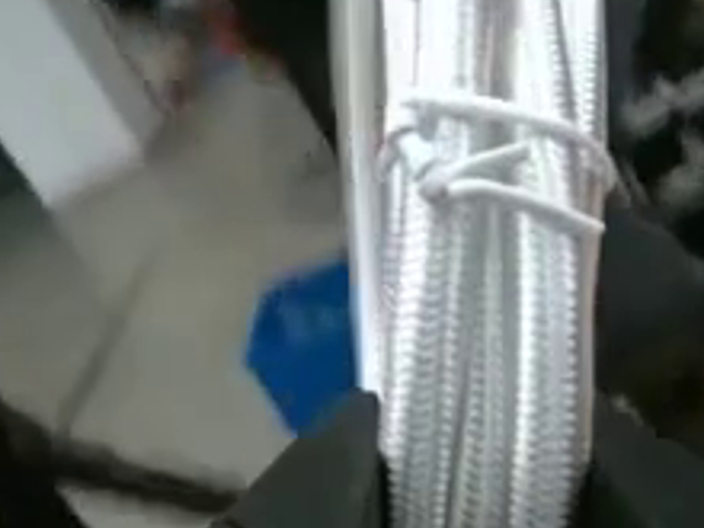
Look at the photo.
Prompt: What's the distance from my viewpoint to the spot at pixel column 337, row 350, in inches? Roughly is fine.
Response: around 90 inches

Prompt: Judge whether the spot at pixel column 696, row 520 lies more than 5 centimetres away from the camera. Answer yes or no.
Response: yes

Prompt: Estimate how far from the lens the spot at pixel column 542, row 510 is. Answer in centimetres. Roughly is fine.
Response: around 9 centimetres

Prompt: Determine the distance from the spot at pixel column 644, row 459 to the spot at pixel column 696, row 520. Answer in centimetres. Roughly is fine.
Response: around 1 centimetre

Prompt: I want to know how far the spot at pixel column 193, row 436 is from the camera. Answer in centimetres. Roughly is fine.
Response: around 298 centimetres

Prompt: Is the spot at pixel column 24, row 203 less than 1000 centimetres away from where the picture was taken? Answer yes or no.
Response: yes

